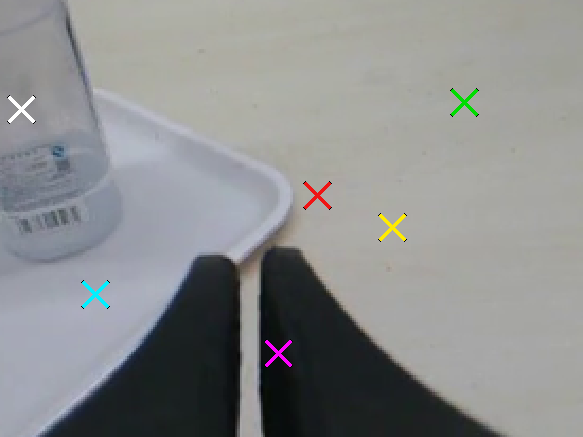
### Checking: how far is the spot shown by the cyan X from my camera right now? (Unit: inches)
about 14.4 in

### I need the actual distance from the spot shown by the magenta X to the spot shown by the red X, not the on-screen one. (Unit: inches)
about 12.3 in

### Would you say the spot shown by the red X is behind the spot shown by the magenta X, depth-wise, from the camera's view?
yes

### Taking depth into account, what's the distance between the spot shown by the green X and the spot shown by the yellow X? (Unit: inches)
about 4.5 in

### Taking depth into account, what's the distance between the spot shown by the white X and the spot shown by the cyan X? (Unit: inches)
about 4.0 in

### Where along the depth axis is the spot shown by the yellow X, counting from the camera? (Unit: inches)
about 15.1 in

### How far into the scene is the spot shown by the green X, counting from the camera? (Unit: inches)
about 18.0 in

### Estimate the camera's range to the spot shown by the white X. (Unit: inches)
about 12.0 in

